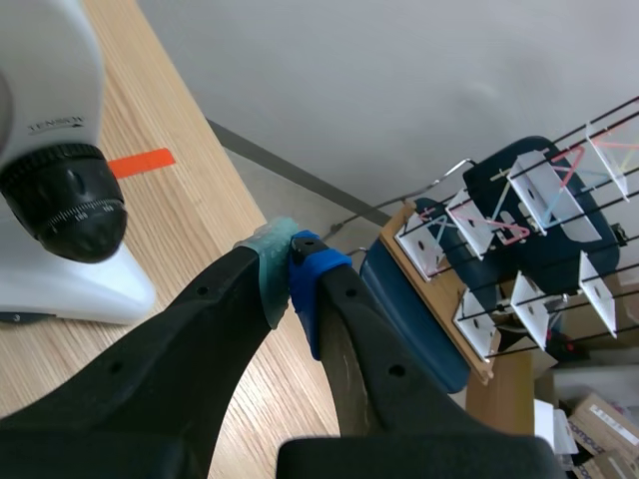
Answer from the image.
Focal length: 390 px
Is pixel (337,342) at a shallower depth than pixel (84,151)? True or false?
True.
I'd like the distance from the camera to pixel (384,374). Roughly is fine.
0.07 metres.
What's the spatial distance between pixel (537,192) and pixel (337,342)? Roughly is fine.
0.89 metres.
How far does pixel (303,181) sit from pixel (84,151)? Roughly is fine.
1.36 metres.
